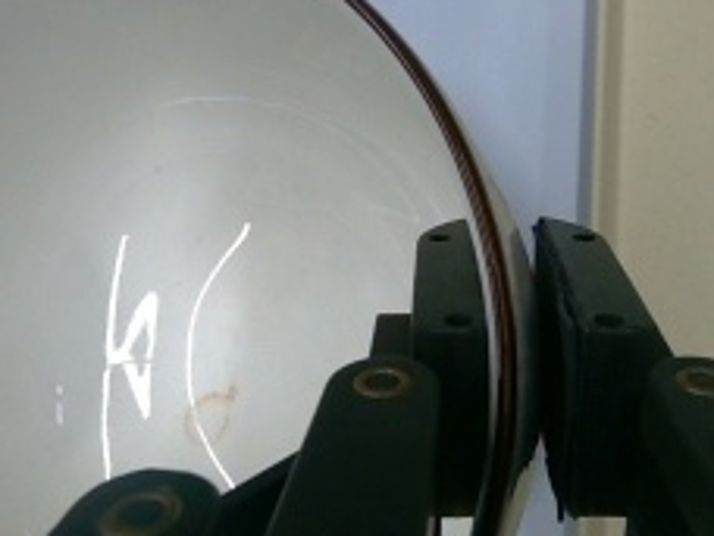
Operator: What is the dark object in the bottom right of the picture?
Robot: It is a black robotic gripper with two jaws.
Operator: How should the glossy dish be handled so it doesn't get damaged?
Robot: Hold it firmly by the rim without squeezing too hard, and set it down gently.
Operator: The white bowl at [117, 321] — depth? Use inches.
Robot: 6.4
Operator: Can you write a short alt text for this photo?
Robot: Black gripper at the brown rim of a white dish
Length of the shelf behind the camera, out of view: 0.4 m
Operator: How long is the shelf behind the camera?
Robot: 0.4 m
